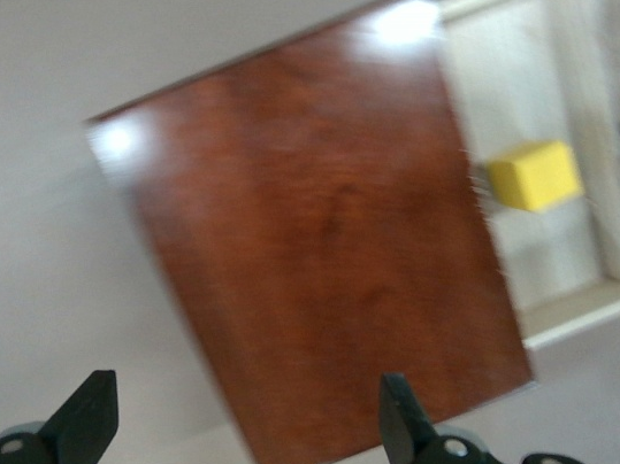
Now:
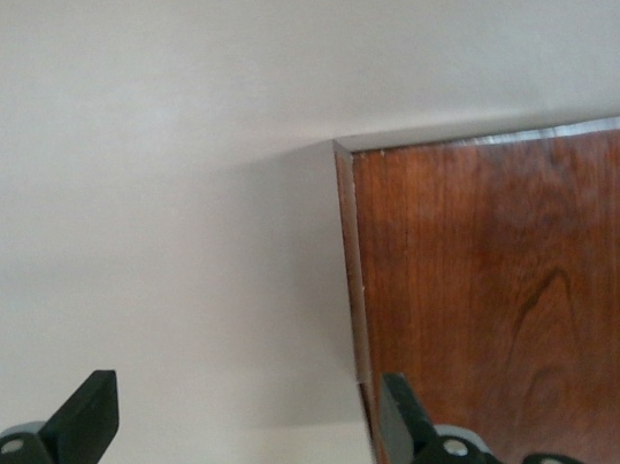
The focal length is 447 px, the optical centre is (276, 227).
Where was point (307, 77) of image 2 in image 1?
[110, 68]
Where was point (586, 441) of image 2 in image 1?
[439, 357]
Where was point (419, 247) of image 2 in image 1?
[193, 200]
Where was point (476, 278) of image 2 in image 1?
[264, 217]
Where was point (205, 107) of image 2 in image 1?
[18, 125]
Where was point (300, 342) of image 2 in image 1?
[192, 340]
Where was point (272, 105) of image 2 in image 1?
[84, 105]
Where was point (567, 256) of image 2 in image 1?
[347, 169]
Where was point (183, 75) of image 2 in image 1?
out of view
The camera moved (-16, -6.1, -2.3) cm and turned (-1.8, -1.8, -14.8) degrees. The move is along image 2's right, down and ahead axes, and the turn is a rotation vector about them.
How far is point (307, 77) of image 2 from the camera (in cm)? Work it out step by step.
Match in image 1: (110, 68)
Lens distortion: small
Without the rotation = (110, 68) rotated by (1.8, 1.8, 14.8) degrees = (171, 18)
Parallax in x = 171 - 307 = -136 px
Pixels from centre = 171 - 276 = -105 px
Depth = (focal length · move right - pixels from centre · move ahead) / parallax = (447 · (-16) - (-105) · (-2.3)) / (-136) = (-7152 - 241.5) / (-136) = -7393.5 / (-136) = 54.4 cm
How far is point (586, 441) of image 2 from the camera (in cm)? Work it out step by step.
Match in image 1: (439, 357)
Lens distortion: small
Without the rotation = (439, 357) rotated by (1.8, 1.8, 14.8) degrees = (416, 382)
Parallax in x = 416 - 586 = -170 px
Pixels from centre = 416 - 276 = 140 px
Depth = (focal length · move right - pixels from centre · move ahead) / parallax = (447 · (-16) - 140 · (-2.3)) / (-170) = (-7152 - (-322)) / (-170) = -6830 / (-170) = 40.2 cm
